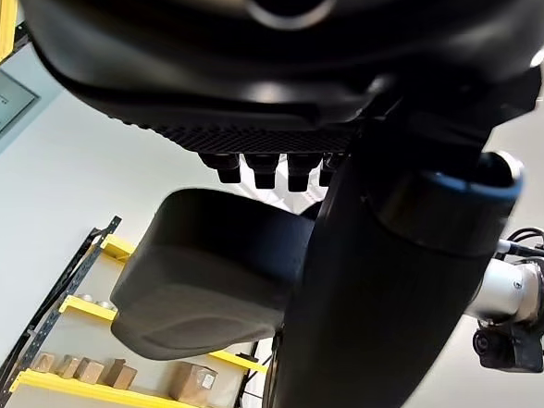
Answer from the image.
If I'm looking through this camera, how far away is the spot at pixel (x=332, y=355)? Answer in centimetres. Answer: 7.9 cm
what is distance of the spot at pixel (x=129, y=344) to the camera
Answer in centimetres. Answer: 22.1 cm
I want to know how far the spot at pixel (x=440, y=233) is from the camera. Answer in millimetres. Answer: 59 mm
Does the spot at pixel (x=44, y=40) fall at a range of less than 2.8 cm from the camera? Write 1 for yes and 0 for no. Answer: 0
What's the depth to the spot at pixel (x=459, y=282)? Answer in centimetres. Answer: 6.2 cm
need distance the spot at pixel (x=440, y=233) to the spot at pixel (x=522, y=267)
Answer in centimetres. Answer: 33.3 cm
